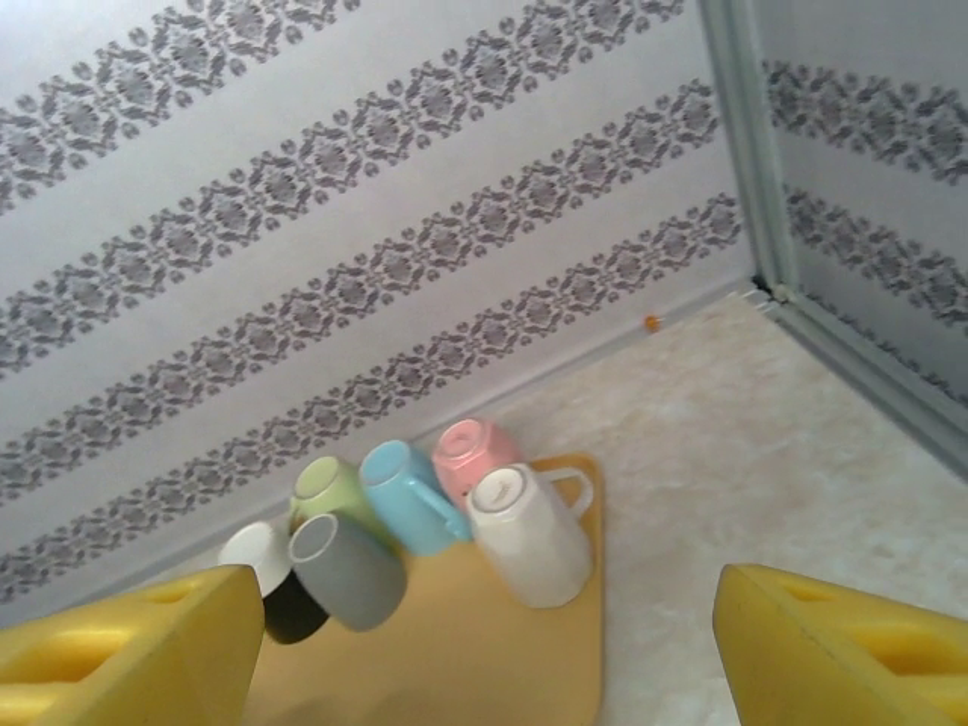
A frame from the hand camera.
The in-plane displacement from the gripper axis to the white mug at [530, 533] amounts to 35 mm right and 236 mm down.
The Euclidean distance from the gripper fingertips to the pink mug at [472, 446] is 429 mm.
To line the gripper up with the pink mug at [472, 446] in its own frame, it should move 9 mm left and 215 mm down.
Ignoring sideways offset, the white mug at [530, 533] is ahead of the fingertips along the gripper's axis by 284 mm.
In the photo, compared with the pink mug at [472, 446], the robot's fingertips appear lower.
